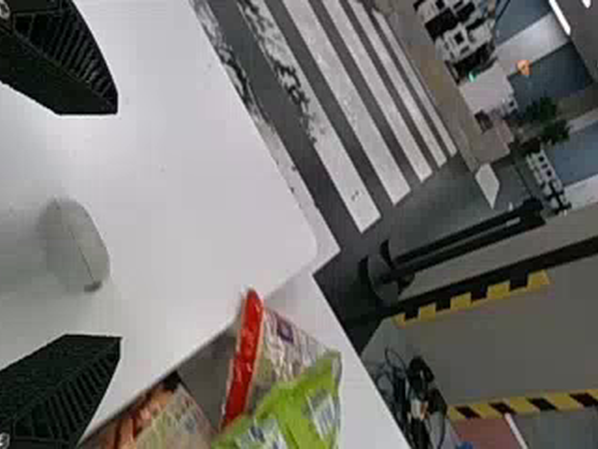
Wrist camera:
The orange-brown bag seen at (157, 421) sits 33.1 centimetres from the camera.
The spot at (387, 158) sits 344.3 centimetres from the camera.
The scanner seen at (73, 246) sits 32.2 centimetres from the camera.
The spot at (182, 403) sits 35.5 centimetres from the camera.
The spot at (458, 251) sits 211.5 centimetres from the camera.
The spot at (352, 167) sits 280.0 centimetres from the camera.
